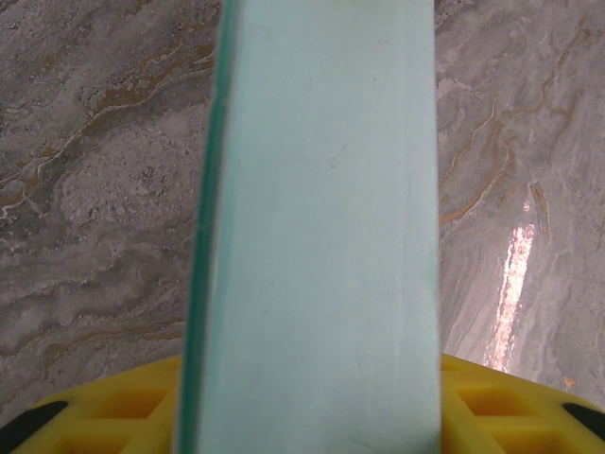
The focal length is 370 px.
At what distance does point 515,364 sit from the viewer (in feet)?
0.516

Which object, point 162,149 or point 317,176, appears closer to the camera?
point 317,176

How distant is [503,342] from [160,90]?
198mm

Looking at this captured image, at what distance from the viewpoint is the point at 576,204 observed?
173 mm

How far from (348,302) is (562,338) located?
149 mm

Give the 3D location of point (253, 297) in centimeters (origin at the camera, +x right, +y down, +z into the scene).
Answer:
(-0.9, 1.1, 6.0)

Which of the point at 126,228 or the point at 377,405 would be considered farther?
the point at 126,228

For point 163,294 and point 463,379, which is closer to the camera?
point 463,379

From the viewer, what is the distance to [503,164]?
6.98 inches

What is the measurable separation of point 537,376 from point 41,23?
11.44 inches

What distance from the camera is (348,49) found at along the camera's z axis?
0.070 metres

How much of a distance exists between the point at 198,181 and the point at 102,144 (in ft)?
0.164

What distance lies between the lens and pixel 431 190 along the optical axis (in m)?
0.066

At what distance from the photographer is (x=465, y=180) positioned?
175 mm

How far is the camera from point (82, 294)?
0.159 meters

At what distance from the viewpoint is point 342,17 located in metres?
0.071

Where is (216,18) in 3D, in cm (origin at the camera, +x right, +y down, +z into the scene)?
(-4.7, -10.9, 19.2)
